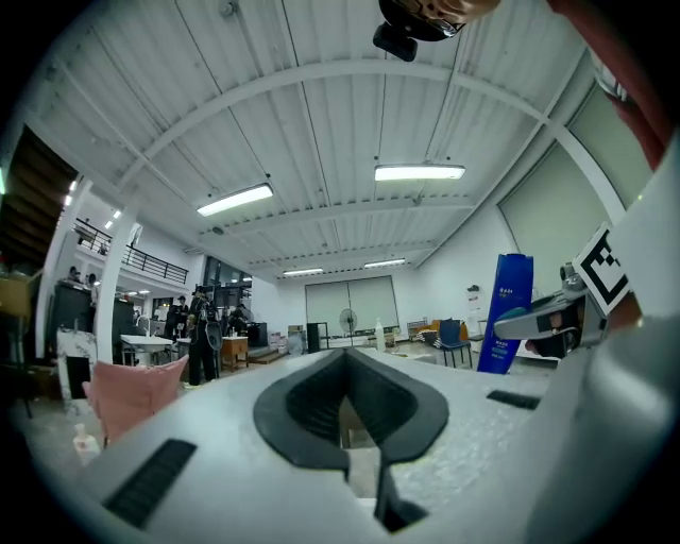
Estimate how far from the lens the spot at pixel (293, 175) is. 189.5 cm
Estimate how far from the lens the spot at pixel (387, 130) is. 137.8 cm
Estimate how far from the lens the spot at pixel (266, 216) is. 260.6 cm
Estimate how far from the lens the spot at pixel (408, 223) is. 325.8 cm
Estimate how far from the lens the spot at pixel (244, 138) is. 127.4 cm
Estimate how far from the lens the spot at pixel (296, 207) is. 251.3 cm
